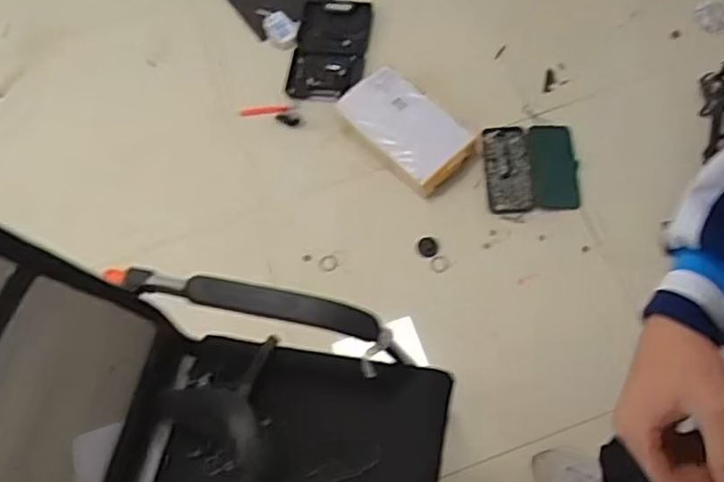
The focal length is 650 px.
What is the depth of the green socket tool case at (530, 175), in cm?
171.5
